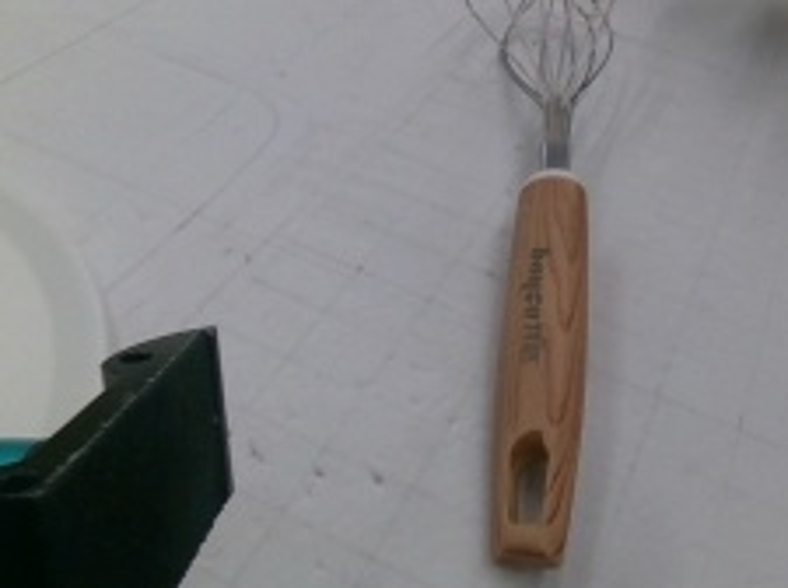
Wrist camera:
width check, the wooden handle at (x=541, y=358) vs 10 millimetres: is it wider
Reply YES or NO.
YES

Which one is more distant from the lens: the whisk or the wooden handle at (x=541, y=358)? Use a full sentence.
Of the two, the whisk and the wooden handle at (x=541, y=358), the farther is the whisk.

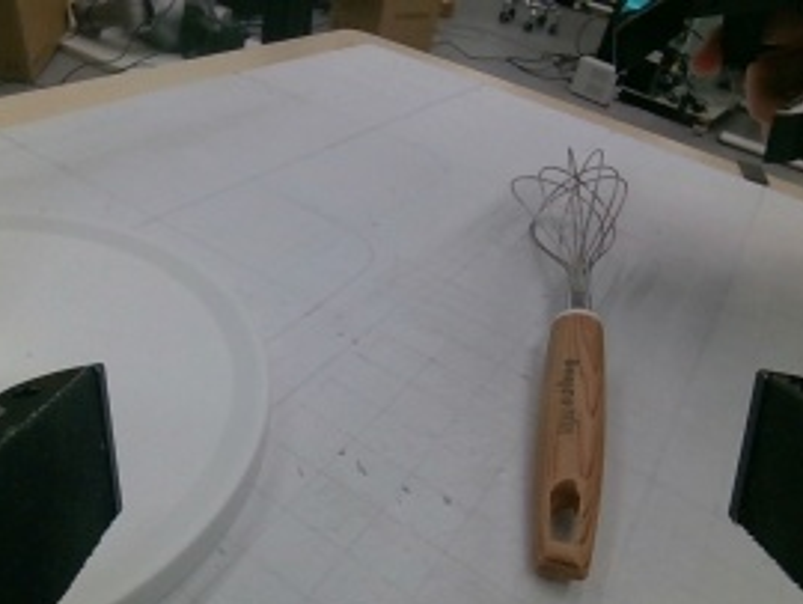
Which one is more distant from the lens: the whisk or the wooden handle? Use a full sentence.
Of the two, the whisk and the wooden handle, the farther is the whisk.

